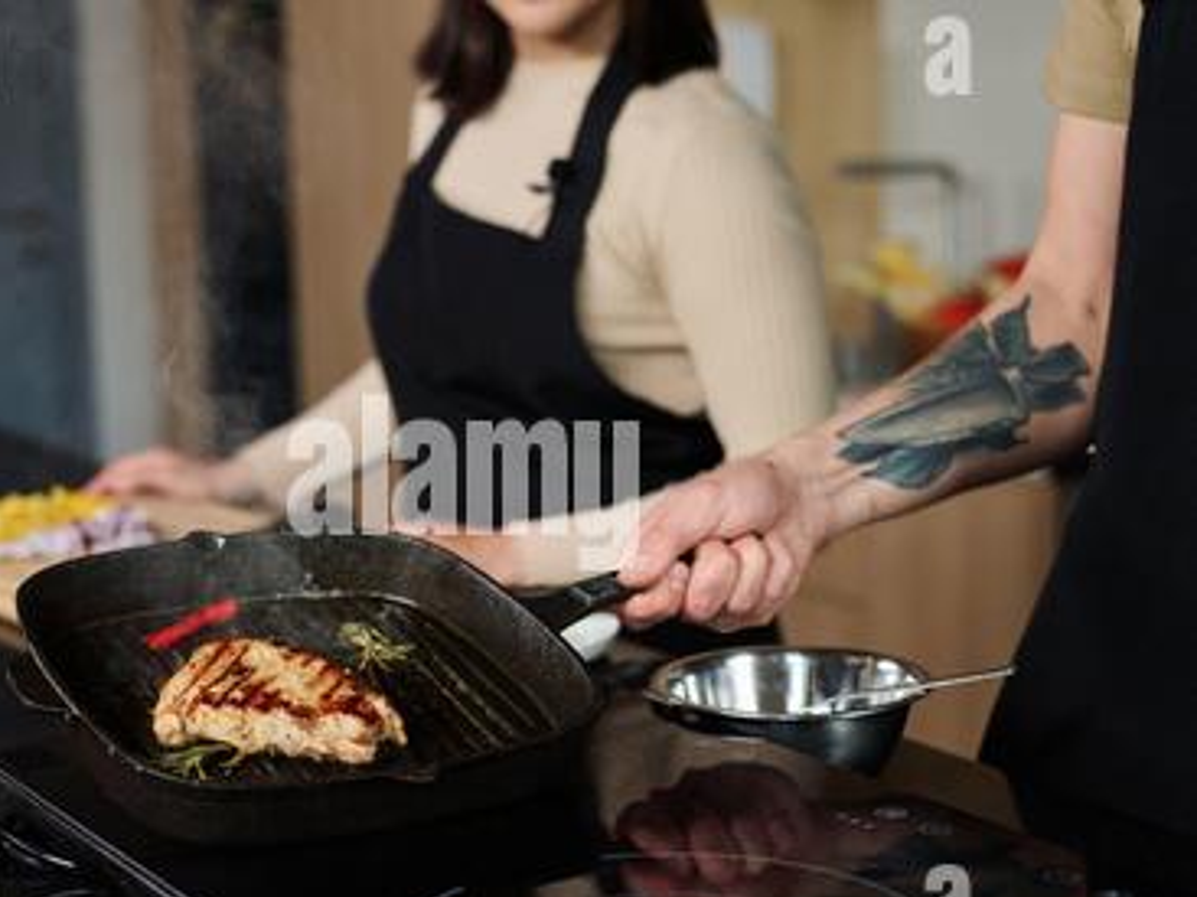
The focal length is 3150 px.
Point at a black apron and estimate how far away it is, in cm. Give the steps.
Position in the image: (520, 334)
Opposite edges: (435, 138), (676, 653)
Span in the image = sqrt((676 - 435)**2 + (653 - 138)**2) = 569 px
True span ~ 45.6 cm
Depth = focal length * true span / span in the image = 3150 * 45.6 / 569 = 252.4 cm
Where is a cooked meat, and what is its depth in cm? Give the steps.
Position in the image: (275, 706)
Opposite edges: (164, 689), (399, 722)
Span in the image = sqrt((399 - 164)**2 + (722 - 689)**2) = 237 px
True span ~ 12.1 cm
Depth = focal length * true span / span in the image = 3150 * 12.1 / 237 = 160.8 cm
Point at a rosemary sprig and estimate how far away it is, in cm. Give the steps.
Position in the image: (200, 761)
Opposite edges: (158, 764), (242, 758)
Span in the image = sqrt((242 - 158)**2 + (764 - 758)**2) = 84 px
True span ~ 4.2 cm
Depth = focal length * true span / span in the image = 3150 * 4.2 / 84 = 157.5 cm
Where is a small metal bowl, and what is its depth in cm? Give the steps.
Position in the image: (794, 699)
Opposite edges: (650, 686), (908, 709)
Span in the image = sqrt((908 - 650)**2 + (709 - 686)**2) = 259 px
True span ~ 14.4 cm
Depth = focal length * true span / span in the image = 3150 * 14.4 / 259 = 175.1 cm
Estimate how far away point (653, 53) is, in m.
2.453
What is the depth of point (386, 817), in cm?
150.6
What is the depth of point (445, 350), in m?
2.584
